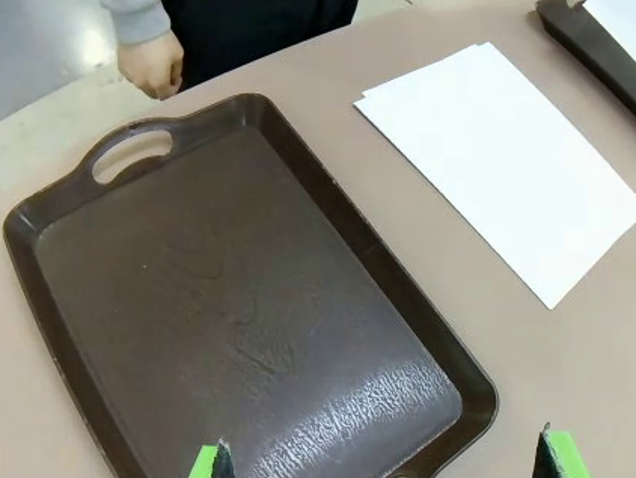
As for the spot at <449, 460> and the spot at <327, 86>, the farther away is the spot at <327, 86>.
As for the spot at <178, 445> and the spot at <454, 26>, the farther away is the spot at <454, 26>.
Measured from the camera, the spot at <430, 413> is 0.43 m away.
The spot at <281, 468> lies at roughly 0.39 m from the camera.
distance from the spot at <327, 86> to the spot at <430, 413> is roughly 0.36 m
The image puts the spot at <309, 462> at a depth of 0.40 m.
